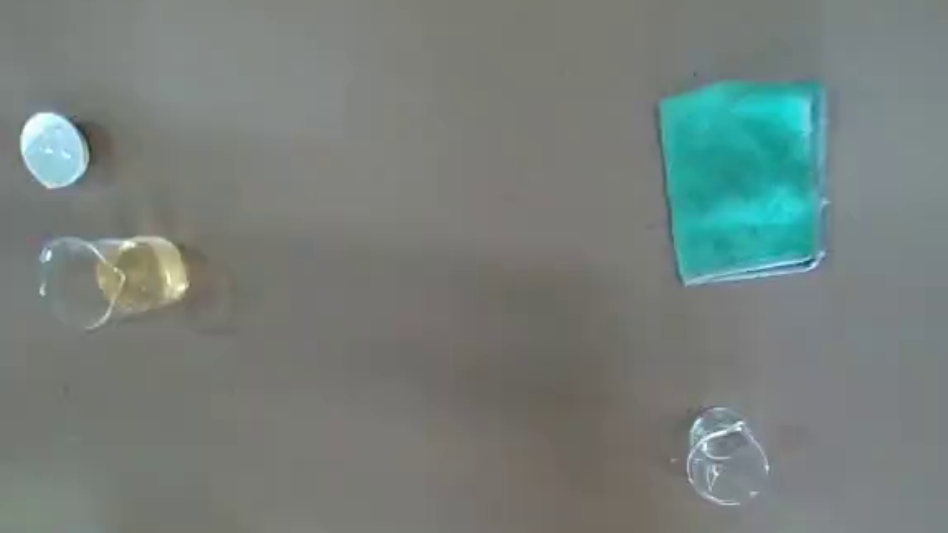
> If someone accidentally deleted half the image and the small round cap near x=55, y=150 vanished, which half went, right or left?
left
> Left or right: which direction should I push the small round cap near x=55, y=150 to close its gap with the photo's centre line?
right
